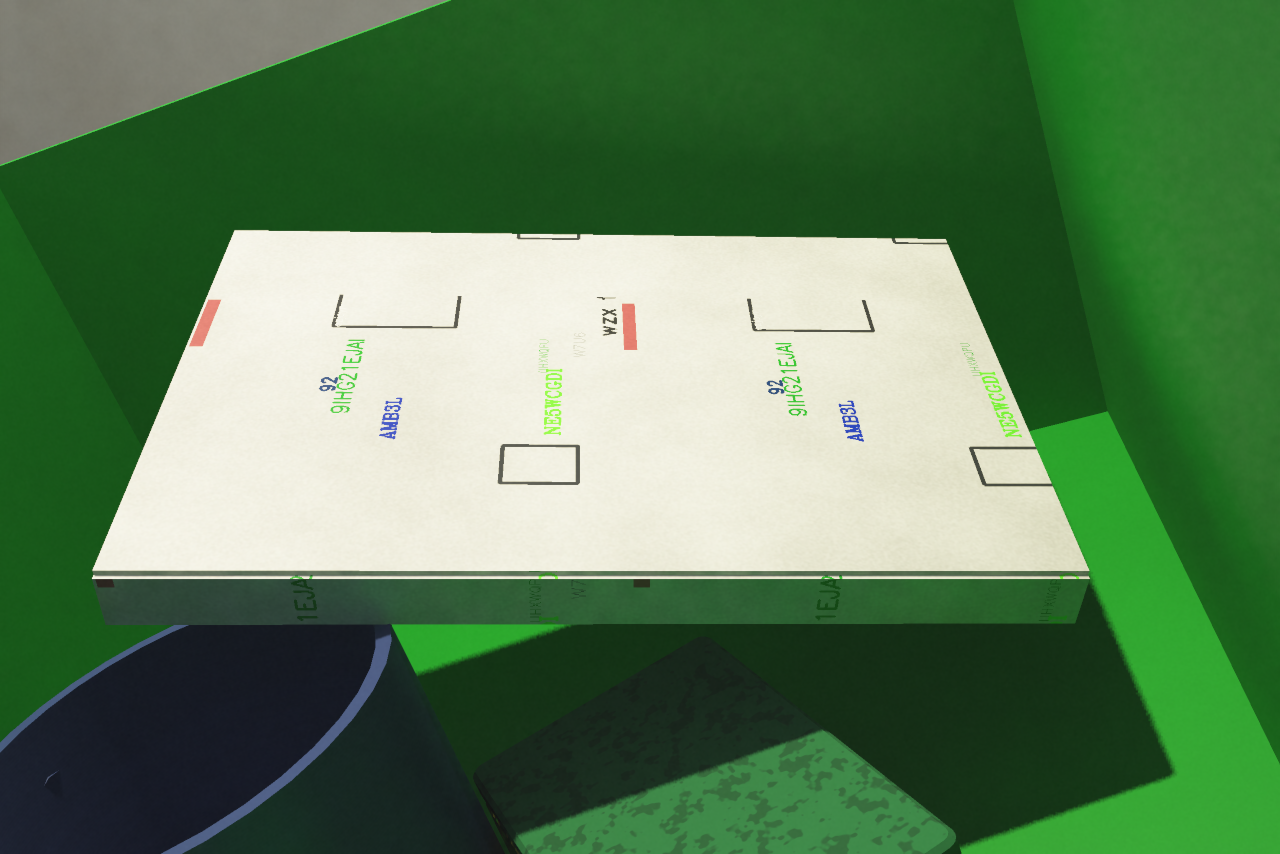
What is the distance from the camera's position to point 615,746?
26.3cm

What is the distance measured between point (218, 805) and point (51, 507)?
0.442 ft

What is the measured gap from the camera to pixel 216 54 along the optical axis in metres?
2.746

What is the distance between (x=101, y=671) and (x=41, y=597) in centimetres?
11.4

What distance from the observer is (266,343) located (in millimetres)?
289

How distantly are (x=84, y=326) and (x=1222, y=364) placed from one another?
334mm

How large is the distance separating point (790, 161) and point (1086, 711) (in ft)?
0.544

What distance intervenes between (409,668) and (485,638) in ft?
0.491

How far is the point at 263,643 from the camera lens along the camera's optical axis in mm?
274

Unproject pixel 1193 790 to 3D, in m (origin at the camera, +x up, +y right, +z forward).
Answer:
(-0.067, 0.103, 0.247)

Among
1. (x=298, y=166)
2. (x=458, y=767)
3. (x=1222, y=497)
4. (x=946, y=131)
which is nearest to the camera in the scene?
(x=1222, y=497)

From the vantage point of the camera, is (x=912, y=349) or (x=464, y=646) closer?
(x=912, y=349)

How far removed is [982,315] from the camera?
0.376 m

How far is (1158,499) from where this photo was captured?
0.320 metres

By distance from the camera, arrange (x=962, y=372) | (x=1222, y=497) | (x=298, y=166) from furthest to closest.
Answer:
(x=298, y=166) → (x=962, y=372) → (x=1222, y=497)

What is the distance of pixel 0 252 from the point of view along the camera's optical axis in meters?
0.385

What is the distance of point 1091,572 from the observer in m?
0.318

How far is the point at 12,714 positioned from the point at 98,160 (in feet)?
0.515

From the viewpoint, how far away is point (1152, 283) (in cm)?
24.1

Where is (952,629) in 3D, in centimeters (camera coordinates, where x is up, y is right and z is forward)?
(-4.8, 7.4, 31.6)

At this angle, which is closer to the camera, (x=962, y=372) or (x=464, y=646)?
(x=962, y=372)

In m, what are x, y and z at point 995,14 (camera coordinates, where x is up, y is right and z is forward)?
(0.106, 0.091, 0.341)

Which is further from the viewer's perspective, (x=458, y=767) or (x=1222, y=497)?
(x=458, y=767)
